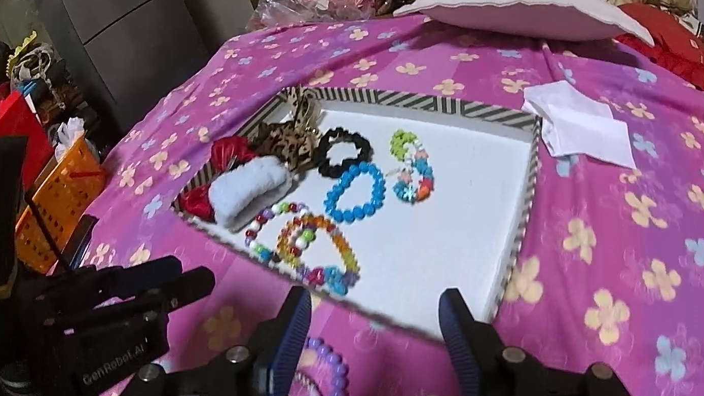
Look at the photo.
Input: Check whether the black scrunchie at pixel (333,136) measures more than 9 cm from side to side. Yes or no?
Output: No
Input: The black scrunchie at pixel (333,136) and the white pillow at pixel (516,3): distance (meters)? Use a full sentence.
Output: The segment joining the black scrunchie at pixel (333,136) and the white pillow at pixel (516,3) has a length of 0.346 m.
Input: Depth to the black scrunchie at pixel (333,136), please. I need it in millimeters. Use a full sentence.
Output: From where the picture was taken, the black scrunchie at pixel (333,136) is about 339 mm away.
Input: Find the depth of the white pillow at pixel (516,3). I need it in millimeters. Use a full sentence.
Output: Seen from the camera, the white pillow at pixel (516,3) lies at a depth of 348 mm.
